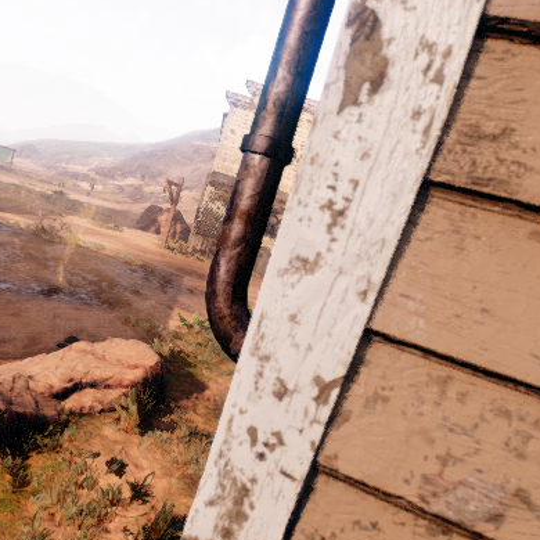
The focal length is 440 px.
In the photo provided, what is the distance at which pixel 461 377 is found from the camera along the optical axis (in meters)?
0.64

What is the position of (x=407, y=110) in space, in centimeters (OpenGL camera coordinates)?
(17, 21, -60)

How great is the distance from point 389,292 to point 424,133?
21 cm

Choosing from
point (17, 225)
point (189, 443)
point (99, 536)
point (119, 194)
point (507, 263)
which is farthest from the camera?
point (119, 194)

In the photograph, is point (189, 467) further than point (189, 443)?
No

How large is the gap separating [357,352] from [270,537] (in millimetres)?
300

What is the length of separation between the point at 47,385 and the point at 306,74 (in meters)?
4.49

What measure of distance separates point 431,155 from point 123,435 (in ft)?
15.6

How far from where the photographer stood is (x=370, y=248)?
2.01 ft

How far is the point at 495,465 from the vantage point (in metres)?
0.62

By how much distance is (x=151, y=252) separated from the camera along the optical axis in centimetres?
1792

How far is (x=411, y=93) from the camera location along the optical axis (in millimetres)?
594

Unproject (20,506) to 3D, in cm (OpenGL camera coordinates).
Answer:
(-191, -179, -321)

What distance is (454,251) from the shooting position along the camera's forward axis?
0.62 metres

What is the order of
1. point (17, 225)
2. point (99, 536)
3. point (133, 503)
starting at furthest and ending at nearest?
point (17, 225) → point (133, 503) → point (99, 536)

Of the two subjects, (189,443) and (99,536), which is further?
(189,443)

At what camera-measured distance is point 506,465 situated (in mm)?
622

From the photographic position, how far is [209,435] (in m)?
5.06

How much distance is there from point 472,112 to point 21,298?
335 inches

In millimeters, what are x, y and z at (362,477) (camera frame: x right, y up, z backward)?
(124, -290, -648)

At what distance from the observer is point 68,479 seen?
343 cm

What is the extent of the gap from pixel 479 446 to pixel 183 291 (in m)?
12.3

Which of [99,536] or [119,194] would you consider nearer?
[99,536]
